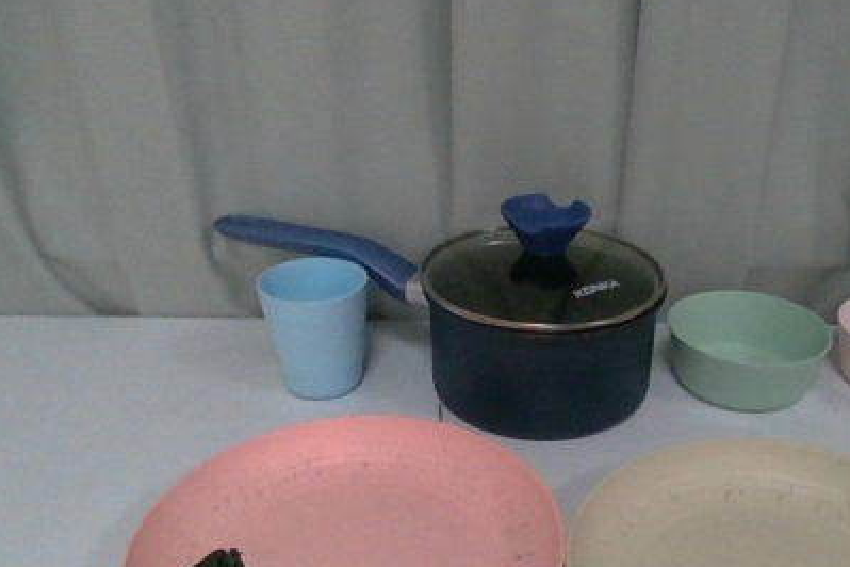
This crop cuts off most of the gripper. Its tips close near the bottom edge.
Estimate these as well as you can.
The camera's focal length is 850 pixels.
How far in the gripper's pointing direction does the pink plate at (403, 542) lie beyond the fingertips? Measure in mm. Leave out the unit. 291
Compared with the jaws, is the pink plate on the left or the right? left
